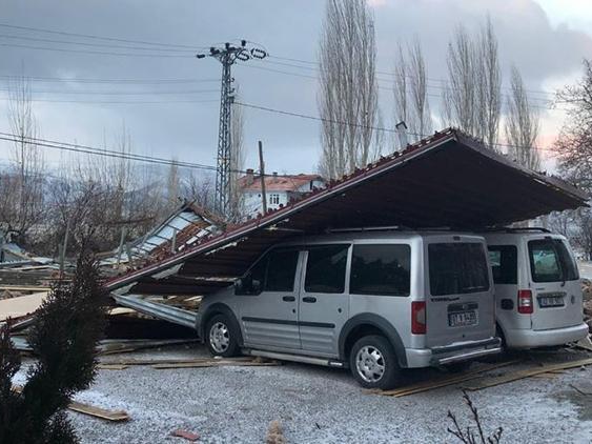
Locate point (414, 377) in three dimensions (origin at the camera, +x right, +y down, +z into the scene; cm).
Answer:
(152, 199, 854)

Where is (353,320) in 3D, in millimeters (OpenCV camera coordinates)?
(696, 1188, 8009)

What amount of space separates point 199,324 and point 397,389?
3.52 meters

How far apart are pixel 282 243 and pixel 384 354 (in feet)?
7.75

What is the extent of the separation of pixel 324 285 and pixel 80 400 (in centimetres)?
328

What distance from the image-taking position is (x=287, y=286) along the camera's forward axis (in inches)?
351

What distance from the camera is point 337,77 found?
39.7 meters

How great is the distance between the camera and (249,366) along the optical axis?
9020 millimetres

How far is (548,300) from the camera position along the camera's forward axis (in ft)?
29.3

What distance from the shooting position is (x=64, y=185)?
35775 mm

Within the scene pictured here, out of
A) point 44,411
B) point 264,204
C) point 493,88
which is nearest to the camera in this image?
point 44,411

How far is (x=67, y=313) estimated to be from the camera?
3.51m

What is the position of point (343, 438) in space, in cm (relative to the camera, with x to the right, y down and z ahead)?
(43, 196, 602)

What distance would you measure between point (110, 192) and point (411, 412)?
32.0 metres

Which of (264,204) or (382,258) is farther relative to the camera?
(264,204)

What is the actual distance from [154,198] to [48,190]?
8691mm

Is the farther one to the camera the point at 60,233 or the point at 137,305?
the point at 60,233

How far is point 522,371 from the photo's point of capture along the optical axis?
29.2 ft

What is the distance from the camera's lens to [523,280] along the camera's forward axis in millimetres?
8877

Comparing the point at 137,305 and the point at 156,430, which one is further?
the point at 137,305

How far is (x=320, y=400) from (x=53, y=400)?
4283 millimetres

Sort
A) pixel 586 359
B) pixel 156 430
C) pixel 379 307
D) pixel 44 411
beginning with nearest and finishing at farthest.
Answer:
pixel 44 411, pixel 156 430, pixel 379 307, pixel 586 359

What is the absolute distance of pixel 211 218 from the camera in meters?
20.0
